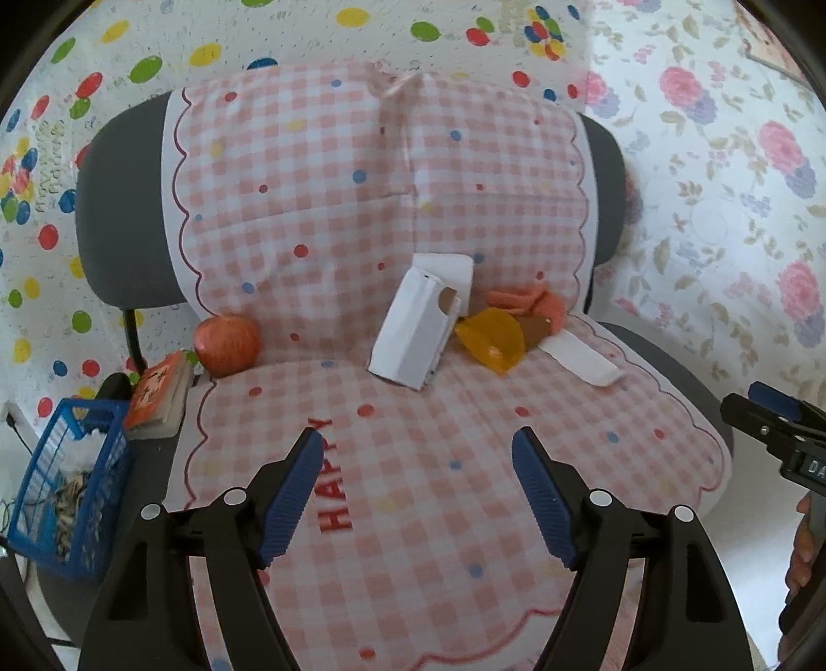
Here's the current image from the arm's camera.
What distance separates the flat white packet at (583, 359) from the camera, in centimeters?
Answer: 38.4cm
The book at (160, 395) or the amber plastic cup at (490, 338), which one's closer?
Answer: the book
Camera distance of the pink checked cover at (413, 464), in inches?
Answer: 9.1in
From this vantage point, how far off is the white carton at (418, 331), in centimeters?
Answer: 33.4cm
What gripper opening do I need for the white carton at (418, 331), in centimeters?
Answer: 7.0cm
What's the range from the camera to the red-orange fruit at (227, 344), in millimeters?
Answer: 311mm
